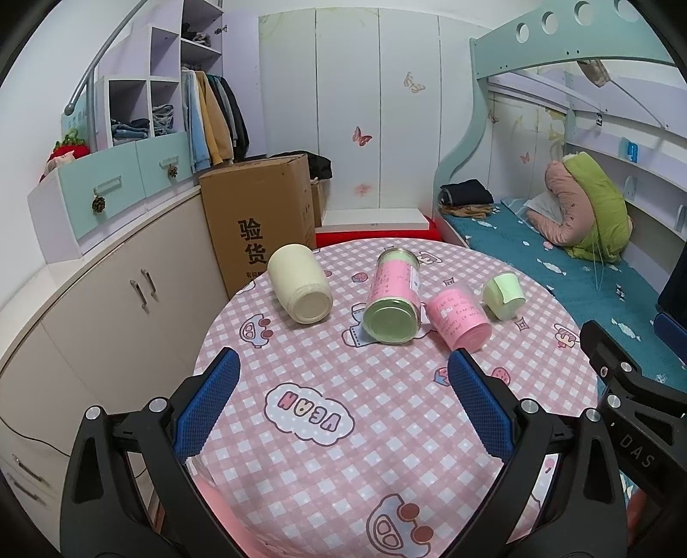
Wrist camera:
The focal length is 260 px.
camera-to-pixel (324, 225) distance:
1.52 m
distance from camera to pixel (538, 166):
1.47 m
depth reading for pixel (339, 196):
1.72 m
